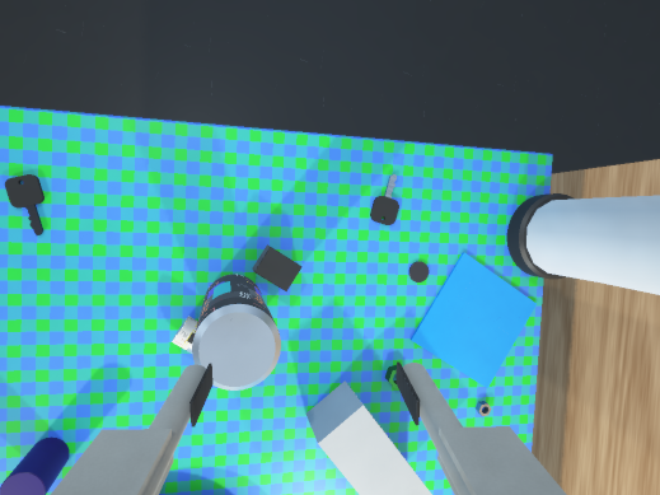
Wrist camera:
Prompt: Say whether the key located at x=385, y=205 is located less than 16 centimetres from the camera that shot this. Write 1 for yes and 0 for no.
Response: 0

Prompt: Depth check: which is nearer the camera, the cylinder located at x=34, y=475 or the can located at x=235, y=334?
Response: The can

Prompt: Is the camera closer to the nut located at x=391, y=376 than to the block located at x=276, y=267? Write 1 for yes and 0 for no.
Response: 0

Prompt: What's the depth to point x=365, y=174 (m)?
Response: About 0.379 metres

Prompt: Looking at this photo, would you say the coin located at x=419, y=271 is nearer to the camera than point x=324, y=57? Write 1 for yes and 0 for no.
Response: 1

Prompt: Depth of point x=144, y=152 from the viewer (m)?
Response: About 0.323 metres

